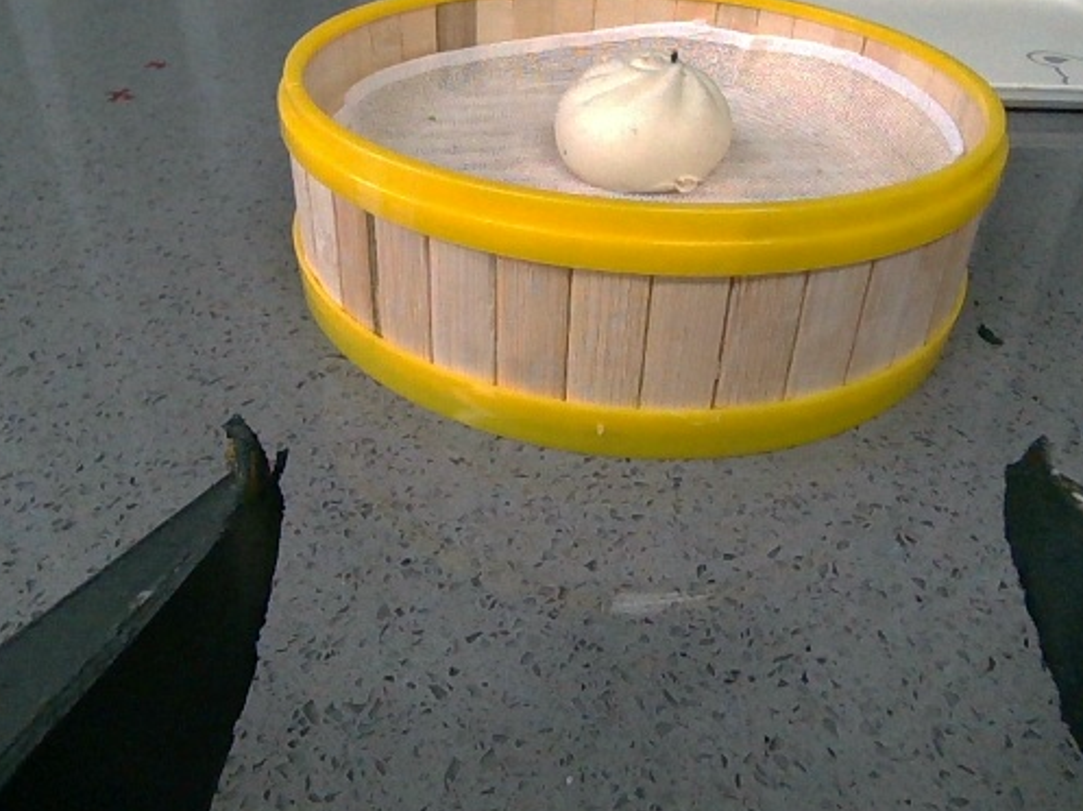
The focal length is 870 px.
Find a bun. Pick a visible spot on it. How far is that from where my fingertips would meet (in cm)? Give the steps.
Where the fingertips would meet: pixel (633, 491), depth ≈ 10.2 cm
Bun: pixel (643, 120), depth ≈ 27.1 cm
Forward = object depth − fingertip depth = 27.1 − 10.2 = 16.9 cm
Right of the fingertips ≈ 1.8 cm
Down from the fingertips ≈ -8.0 cm
Distance = √(forward² + right² + down²) = √(16.9² + 1.8² + (-8.0)²) = 18.8 cm
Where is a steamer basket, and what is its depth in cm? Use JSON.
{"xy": [602, 328], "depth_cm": 19.4}
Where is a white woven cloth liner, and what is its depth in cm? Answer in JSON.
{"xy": [449, 110], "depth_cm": 32.9}
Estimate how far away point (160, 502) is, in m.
0.19
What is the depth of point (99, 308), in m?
0.26
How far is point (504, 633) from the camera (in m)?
0.17
